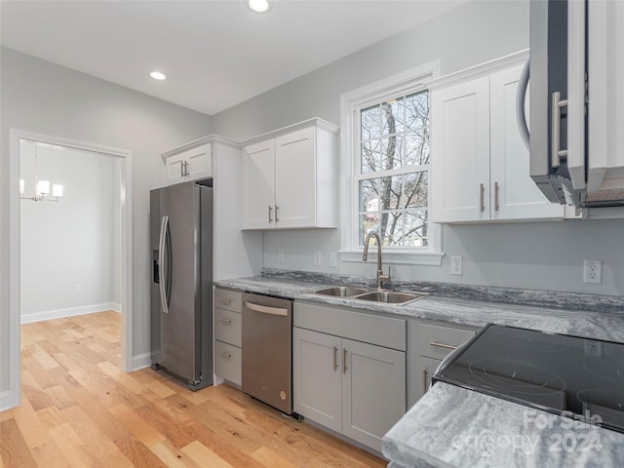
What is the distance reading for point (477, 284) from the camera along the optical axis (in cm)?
213

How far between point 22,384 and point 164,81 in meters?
3.00

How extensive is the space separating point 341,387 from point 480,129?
1.68m

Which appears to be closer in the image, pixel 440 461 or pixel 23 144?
pixel 440 461

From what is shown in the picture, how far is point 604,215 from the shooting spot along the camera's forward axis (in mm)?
1266

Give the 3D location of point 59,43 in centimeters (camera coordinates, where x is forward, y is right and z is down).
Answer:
(263, -194, -147)

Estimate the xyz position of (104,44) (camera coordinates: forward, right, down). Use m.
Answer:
(2.65, -1.61, -1.47)

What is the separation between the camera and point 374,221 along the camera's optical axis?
110 inches

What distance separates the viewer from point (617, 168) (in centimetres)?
47

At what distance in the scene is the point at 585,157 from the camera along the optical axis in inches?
18.7

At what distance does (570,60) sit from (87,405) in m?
3.36

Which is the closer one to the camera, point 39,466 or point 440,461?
point 440,461

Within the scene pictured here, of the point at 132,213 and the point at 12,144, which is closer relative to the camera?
the point at 12,144

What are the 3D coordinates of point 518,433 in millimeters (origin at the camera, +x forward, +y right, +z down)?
(543, 328, 317)

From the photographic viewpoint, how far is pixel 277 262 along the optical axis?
3350mm

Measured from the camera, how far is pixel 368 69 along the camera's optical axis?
272cm

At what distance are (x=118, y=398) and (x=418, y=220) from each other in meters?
2.74

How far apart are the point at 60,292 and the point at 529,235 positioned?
6281 mm

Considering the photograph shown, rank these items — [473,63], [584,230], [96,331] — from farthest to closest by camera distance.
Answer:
[96,331]
[473,63]
[584,230]

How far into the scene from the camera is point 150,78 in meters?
3.20

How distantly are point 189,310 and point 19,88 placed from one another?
2244 mm

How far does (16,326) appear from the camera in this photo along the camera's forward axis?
264 centimetres

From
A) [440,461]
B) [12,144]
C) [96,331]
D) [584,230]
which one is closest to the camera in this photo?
[440,461]
